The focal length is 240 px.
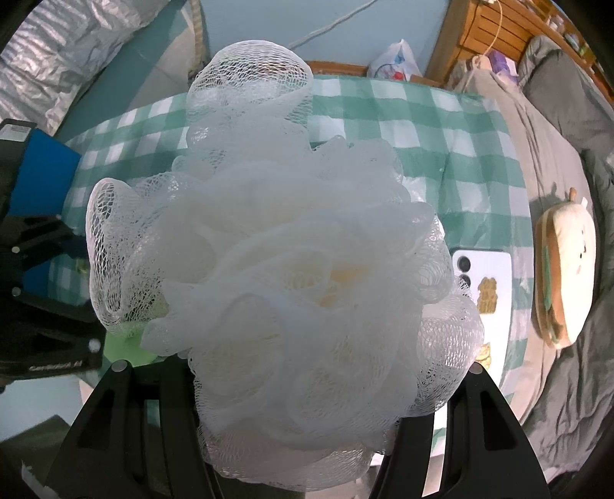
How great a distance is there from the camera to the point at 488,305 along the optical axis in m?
0.145

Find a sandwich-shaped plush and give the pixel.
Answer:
[564, 268]

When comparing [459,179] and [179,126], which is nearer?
[459,179]

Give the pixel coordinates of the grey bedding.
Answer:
(567, 384)

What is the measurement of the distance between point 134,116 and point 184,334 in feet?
1.066

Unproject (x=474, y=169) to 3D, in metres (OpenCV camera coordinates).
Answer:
(0.166, -0.074, 0.166)

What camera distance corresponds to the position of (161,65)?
26.02 inches

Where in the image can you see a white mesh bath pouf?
[291, 276]

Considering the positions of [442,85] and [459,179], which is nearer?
[459,179]

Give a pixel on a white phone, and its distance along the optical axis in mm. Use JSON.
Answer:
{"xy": [487, 280], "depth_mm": 149}

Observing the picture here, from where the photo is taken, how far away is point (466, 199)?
165 millimetres

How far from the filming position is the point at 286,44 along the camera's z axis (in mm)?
847

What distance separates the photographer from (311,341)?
0.201ft

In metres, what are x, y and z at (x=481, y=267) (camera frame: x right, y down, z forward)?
(0.151, 0.016, 0.151)

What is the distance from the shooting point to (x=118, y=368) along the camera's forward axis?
0.192 feet

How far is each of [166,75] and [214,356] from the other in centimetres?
117.3

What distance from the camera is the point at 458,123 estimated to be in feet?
0.576

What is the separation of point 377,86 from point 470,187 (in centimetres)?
13.6

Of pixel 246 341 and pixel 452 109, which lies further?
pixel 452 109

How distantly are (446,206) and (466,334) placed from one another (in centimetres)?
14.1

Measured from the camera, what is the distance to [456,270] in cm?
15.4
